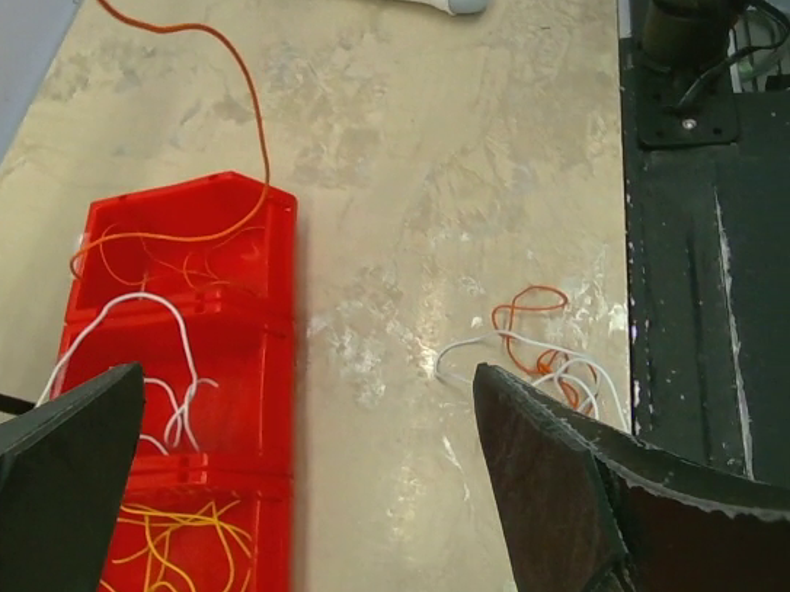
Q1. how far ahead along the gripper direction is the two-compartment red bin near (201, 541)
a: 2.1 centimeters b: 3.5 centimeters c: 9.1 centimeters d: 5.6 centimeters
A1. d

Q2. How far apart sideways are the gripper tips and the two-compartment red bin near (201, 541), and in what direction?
a: right by 9.3 centimeters b: left by 9.3 centimeters
A2. b

